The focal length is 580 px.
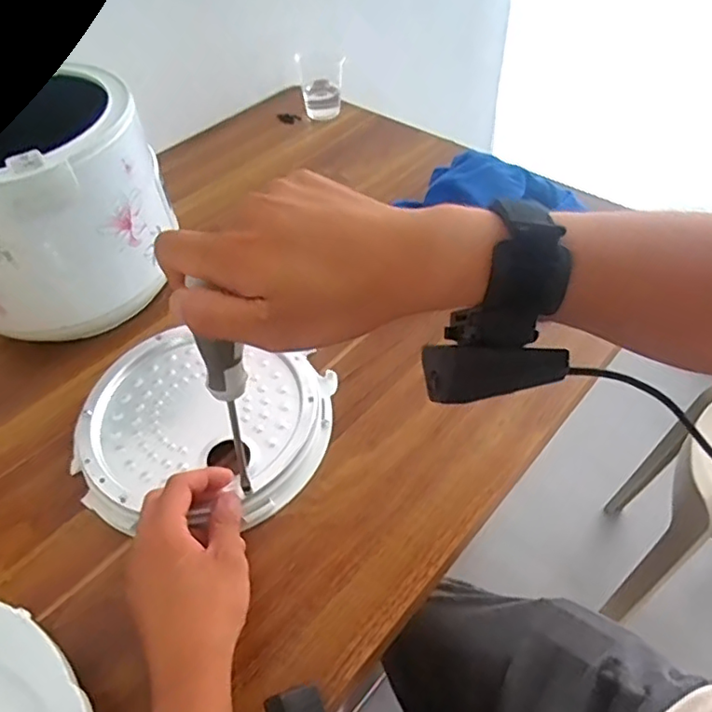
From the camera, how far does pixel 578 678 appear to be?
1.626 feet

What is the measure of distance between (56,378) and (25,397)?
0.096 feet

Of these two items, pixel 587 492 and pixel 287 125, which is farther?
pixel 587 492

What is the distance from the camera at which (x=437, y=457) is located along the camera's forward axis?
1.466 ft

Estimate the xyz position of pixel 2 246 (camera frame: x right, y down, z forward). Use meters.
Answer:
(-0.268, -0.083, 0.442)

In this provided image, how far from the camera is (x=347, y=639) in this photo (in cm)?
36.4

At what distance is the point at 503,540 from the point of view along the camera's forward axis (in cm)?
122.1

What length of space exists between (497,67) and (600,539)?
1.17 m

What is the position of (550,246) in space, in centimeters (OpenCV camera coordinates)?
(8.3, -4.7, 24.9)

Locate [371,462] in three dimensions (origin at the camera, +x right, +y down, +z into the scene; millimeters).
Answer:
(12, 81, 445)

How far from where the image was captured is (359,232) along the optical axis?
10.29 inches

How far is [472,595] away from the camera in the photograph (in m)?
0.64

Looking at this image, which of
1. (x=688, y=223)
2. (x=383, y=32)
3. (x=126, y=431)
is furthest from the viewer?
(x=383, y=32)

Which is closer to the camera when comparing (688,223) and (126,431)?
(688,223)

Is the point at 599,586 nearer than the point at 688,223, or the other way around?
the point at 688,223

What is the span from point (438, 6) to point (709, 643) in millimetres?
1455

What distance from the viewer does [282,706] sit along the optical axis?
0.31 metres

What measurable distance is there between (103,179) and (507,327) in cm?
34.8

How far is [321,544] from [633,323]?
246mm

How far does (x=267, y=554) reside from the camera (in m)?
0.40

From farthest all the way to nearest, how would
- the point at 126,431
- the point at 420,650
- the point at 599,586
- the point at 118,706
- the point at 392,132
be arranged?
the point at 599,586 → the point at 392,132 → the point at 420,650 → the point at 126,431 → the point at 118,706

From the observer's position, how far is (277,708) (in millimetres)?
307

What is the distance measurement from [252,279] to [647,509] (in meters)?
1.15
